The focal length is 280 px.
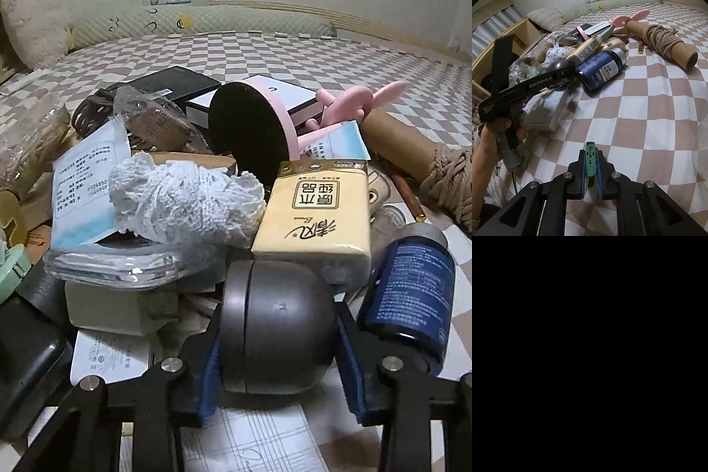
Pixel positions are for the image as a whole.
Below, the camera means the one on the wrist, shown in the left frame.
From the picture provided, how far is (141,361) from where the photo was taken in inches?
4.81

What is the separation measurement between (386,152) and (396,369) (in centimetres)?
22.6

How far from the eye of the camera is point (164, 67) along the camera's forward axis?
18.82 inches

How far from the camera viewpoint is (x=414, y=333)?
0.310ft

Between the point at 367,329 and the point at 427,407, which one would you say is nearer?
the point at 427,407

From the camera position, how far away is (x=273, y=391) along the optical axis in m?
0.10

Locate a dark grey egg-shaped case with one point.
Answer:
(276, 314)

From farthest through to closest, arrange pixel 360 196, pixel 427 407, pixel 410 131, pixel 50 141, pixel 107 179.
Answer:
pixel 410 131 > pixel 50 141 > pixel 107 179 > pixel 360 196 > pixel 427 407

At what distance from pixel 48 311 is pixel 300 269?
13.2 cm

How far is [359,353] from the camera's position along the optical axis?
7.6 centimetres

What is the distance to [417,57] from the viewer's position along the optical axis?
0.76 metres

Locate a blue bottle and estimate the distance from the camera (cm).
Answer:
[410, 290], 10.9 cm

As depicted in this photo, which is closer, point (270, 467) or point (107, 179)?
point (270, 467)

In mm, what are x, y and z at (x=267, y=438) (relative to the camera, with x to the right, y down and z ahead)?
(10, 85, 97)

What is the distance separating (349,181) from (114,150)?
14.8 centimetres

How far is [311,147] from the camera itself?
0.19 m

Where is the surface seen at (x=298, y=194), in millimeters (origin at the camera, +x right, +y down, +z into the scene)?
(31, -21, 140)

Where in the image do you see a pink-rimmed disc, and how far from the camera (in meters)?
[249, 129], 0.185 meters

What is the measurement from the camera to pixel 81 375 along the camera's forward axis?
0.12 metres

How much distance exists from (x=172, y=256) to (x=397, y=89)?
29.3 cm

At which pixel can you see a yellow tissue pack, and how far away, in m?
[314,212], 0.129 m

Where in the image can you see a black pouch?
[12, 368]
